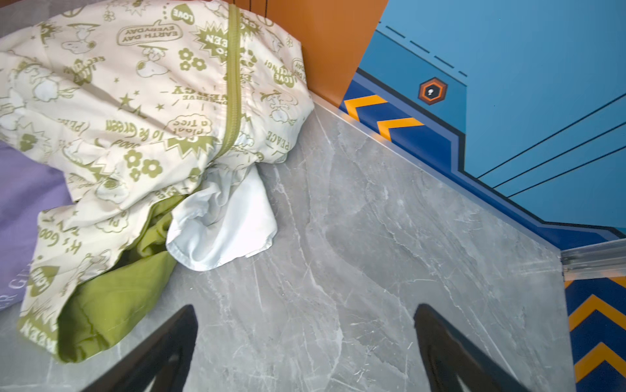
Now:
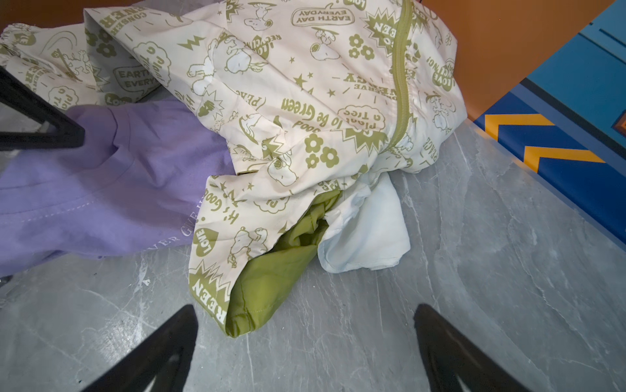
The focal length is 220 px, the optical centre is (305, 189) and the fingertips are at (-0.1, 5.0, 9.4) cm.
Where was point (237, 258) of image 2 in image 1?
[68, 285]
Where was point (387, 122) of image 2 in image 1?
[214, 126]
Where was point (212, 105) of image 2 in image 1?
[33, 137]
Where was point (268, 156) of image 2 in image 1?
[102, 178]
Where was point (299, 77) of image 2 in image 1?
[125, 96]
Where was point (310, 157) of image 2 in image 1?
[132, 172]
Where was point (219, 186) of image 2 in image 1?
[51, 219]
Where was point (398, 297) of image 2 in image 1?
[275, 273]
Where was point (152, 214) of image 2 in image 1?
out of view
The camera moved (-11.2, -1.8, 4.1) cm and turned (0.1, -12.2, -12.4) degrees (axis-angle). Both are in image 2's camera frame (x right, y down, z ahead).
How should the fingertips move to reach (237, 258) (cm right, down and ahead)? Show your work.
Match in image 1: (68, 285)
Lens distortion: small
With the camera's turn undone = (68, 285) rotated by (-0.1, 12.2, 12.4) degrees = (140, 229)
Parallax in x = 140 - 237 = -97 px
Pixels from centre = 140 - 305 = -165 px
Depth = (focal length × move right - pixels from centre × move ahead) / parallax = (220 × (-11.2) - (-165) × 4.1) / (-97) = (-2464 - (-676.5)) / (-97) = -1787.5 / (-97) = 18.4 cm
Right of the camera ≈ -5.7 cm
Down from the camera ≈ 5.4 cm
Offset = (right, down, depth) - fingertips = (-5.7, 5.4, 18.4) - (-0.1, 5.0, 9.4) = (-5.6, 0.4, 9.0) cm
Between the fingers? no
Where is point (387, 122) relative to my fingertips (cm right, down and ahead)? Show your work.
Match in image 1: (214, 126)
Lens distortion: small
With the camera's turn undone = (214, 126) rotated by (-0.1, 12.2, 12.4) degrees = (279, 118)
Parallax in x = 279 - 387 = -108 px
Pixels from centre = 279 - 305 = -26 px
Depth = (focal length × move right - pixels from centre × move ahead) / parallax = (220 × (-11.2) - (-26) × 4.1) / (-108) = (-2464 - (-106.6)) / (-108) = -2357.4 / (-108) = 21.8 cm
Right of the camera ≈ 8.1 cm
Down from the camera ≈ -6.2 cm
Offset = (right, down, depth) - fingertips = (8.1, -6.2, 21.8) - (-0.1, 5.0, 9.4) = (8.2, -11.2, 12.4) cm
Between the fingers? no
